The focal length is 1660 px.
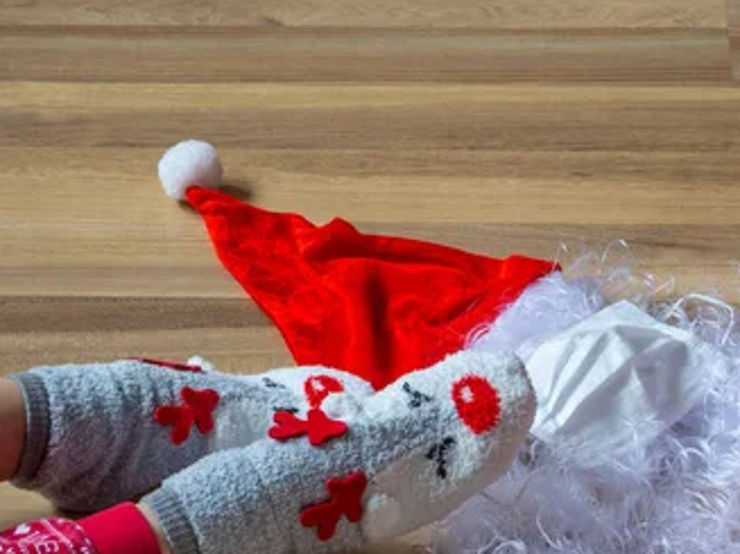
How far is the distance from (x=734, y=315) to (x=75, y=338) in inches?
21.7

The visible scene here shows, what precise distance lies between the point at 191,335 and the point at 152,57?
40 cm

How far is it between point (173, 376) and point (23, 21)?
2.17 feet

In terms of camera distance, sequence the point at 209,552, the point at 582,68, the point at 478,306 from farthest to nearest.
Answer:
the point at 582,68 > the point at 478,306 > the point at 209,552

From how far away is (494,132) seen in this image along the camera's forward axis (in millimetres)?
1585

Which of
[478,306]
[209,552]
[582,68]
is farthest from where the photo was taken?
[582,68]

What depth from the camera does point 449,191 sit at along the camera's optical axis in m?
1.53

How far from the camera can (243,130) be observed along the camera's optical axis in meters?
1.61

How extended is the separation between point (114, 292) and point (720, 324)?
52cm

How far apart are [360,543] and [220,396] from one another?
151mm

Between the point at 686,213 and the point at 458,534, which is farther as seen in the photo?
the point at 686,213

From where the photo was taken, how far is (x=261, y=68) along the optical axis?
167cm

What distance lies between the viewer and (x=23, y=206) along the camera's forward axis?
5.07 feet

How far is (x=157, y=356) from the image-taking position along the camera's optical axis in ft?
4.57

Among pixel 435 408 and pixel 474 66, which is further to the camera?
pixel 474 66

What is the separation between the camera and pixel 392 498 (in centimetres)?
118

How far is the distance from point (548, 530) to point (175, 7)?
2.60 ft

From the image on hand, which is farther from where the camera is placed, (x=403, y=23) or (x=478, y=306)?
(x=403, y=23)

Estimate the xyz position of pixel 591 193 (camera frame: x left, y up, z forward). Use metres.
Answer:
(-0.20, 0.08, 1.52)

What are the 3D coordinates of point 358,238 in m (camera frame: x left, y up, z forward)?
(0.01, 0.03, 1.45)

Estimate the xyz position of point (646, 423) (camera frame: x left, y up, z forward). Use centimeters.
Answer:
(-21, -11, 125)

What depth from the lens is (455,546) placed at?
1.22m

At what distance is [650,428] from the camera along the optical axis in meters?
1.25
